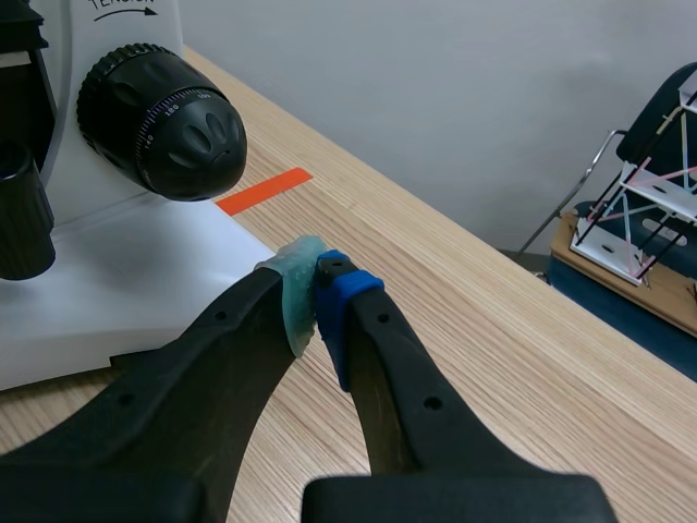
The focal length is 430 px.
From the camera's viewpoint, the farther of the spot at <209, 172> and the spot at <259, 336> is the spot at <209, 172>.
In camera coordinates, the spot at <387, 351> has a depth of 3.1 inches.
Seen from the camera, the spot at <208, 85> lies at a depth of 6.7 inches.
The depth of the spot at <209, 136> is 6.4 inches.
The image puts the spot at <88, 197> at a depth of 7.9 inches.
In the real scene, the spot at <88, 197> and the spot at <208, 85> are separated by 3.3 inches, point to point.
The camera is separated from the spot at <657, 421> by 11.4 inches.
